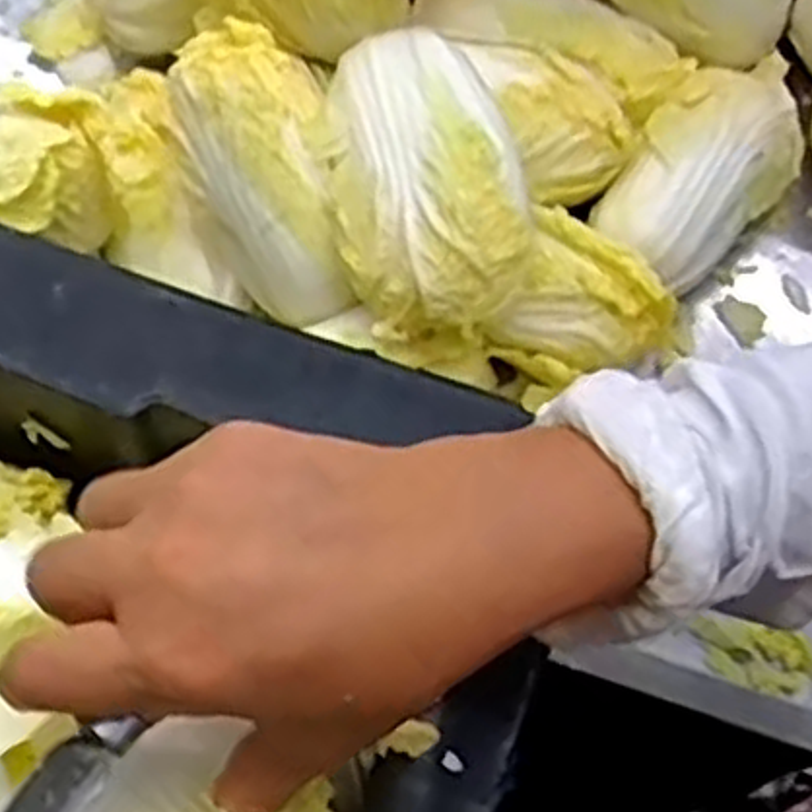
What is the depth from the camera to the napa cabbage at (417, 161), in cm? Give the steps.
Edges: (407, 27), (452, 330)
Real size across the line of sight ≈ 13.8 cm
Size in pixels = √((452 − 407)² + (330 − 27)²) = 306 px
Focal length ≈ 1210 px
Depth = focal length × real size ÷ size in pixels = 1210 × 13.8 ÷ 306 = 54.6 cm
